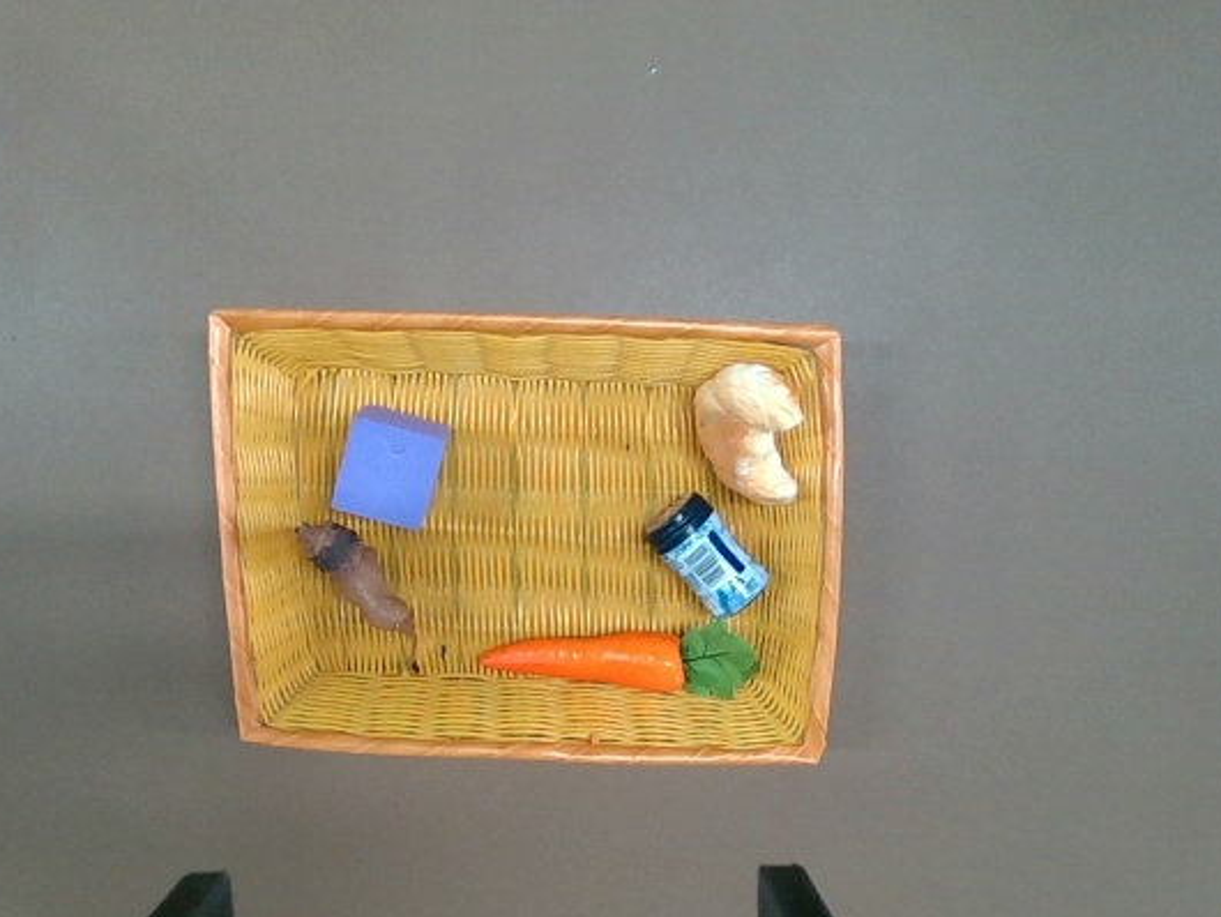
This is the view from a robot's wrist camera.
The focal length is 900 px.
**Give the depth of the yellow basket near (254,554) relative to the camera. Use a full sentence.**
The camera sees the yellow basket near (254,554) at a depth of 587 mm.

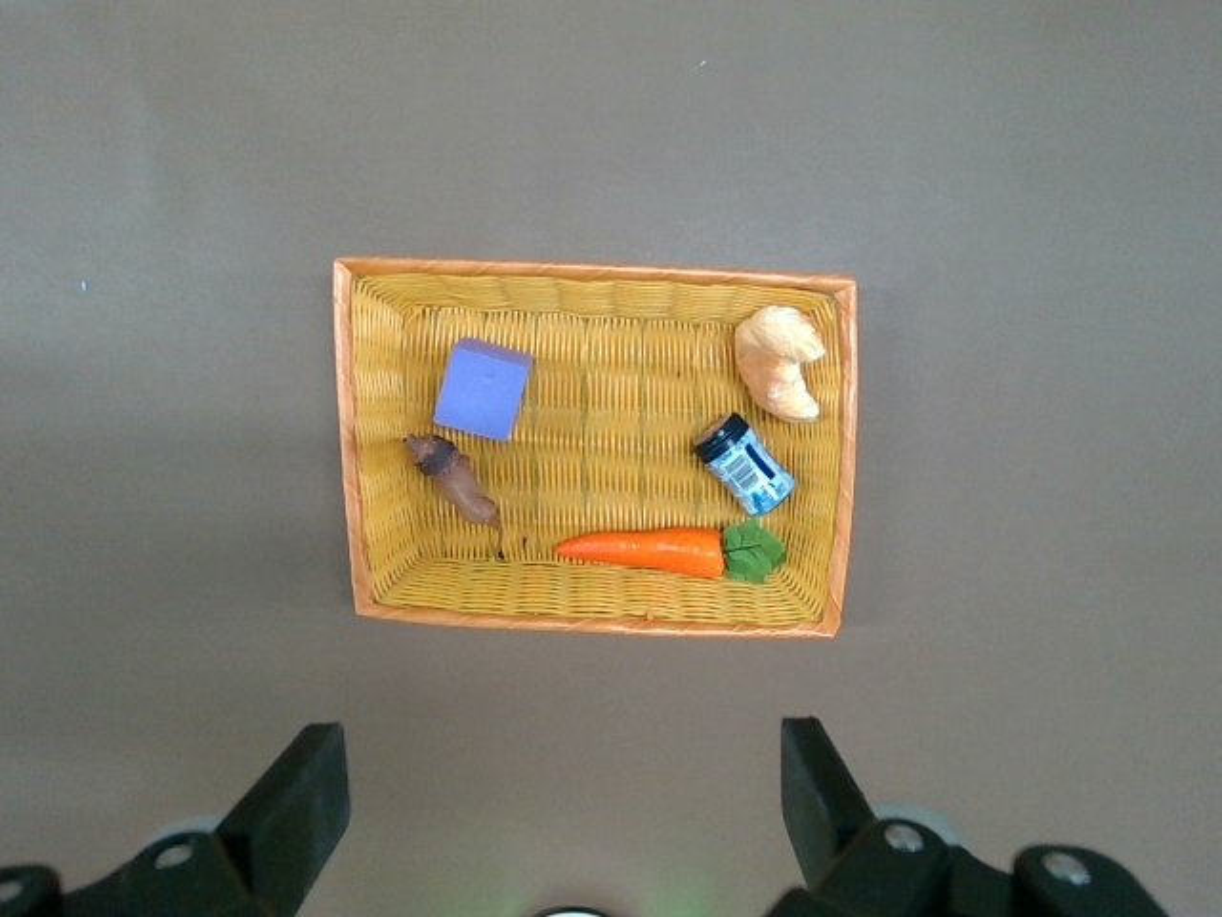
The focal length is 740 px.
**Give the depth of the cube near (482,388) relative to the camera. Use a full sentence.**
The camera sees the cube near (482,388) at a depth of 565 mm.

